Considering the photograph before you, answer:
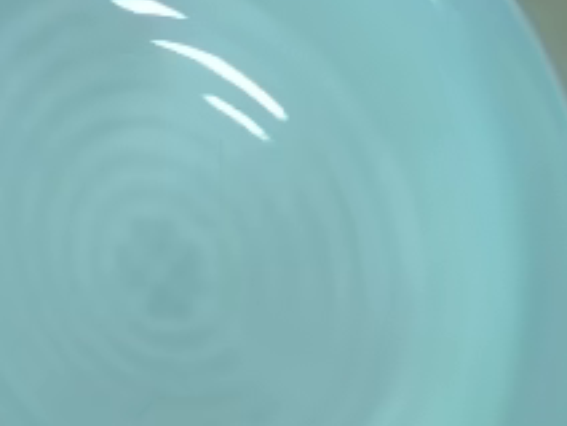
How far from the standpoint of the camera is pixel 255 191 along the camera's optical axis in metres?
0.17

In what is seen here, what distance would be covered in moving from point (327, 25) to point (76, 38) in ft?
0.18

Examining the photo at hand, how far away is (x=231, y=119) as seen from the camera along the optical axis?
0.547 feet

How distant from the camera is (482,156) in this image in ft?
0.47

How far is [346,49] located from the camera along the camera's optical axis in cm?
15.2

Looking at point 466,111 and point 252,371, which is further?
point 252,371

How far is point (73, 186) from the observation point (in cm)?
18.8

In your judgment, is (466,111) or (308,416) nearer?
(466,111)

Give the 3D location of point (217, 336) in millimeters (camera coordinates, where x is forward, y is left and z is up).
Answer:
(182, 13, -26)

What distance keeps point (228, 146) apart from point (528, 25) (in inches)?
2.54

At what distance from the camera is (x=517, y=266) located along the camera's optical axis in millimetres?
145

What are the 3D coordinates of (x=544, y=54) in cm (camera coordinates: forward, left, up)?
(12.5, -3.9, 2.3)

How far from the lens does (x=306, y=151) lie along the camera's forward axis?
0.16 metres

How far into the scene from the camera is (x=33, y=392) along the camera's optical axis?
0.21 meters

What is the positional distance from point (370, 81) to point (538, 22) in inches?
1.28

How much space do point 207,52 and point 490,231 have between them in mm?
62

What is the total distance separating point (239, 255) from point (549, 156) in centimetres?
6.7

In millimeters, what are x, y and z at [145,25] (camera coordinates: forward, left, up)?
(170, 25, 35)

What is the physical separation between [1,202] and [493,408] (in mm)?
114

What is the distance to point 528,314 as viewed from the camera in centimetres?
14.6
